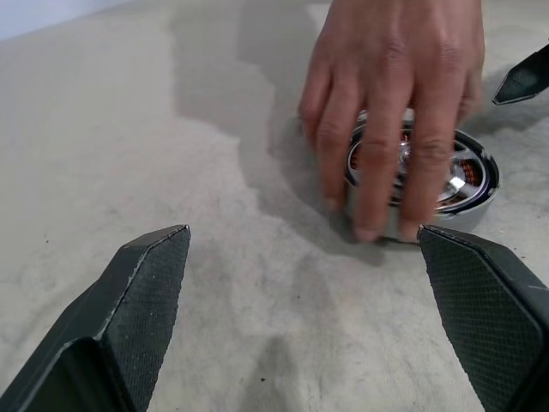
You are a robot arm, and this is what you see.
When the spot at (167, 57) and the spot at (385, 343) are compared by distance to the camera, the closer is the spot at (385, 343).
Comparing how far the spot at (374, 161) and the spot at (241, 69) are from the camera, the nearer is the spot at (374, 161).
The range from the camera to the spot at (534, 297) is 0.061 m.
The spot at (482, 211) lies at roughly 0.188 m from the camera.
In camera coordinates, the spot at (29, 323) has a depth of 0.175 m.
The actual distance between the spot at (167, 57) and the spot at (374, 161) is close to 0.342 m.
The distance from the spot at (29, 323) to the spot at (385, 343) is 0.181 m.
